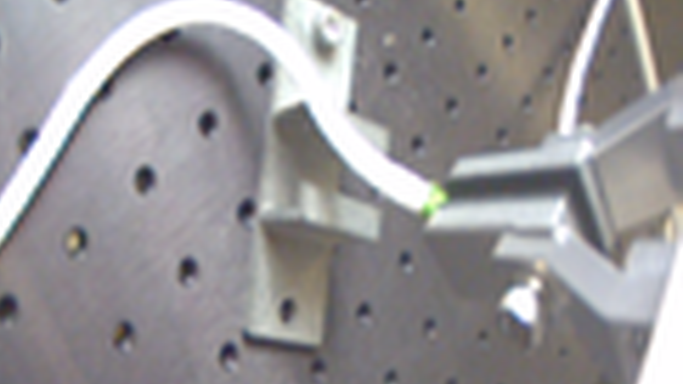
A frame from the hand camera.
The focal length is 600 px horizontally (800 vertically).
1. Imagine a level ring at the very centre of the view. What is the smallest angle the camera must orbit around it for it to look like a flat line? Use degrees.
52
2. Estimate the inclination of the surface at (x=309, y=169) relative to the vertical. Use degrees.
86
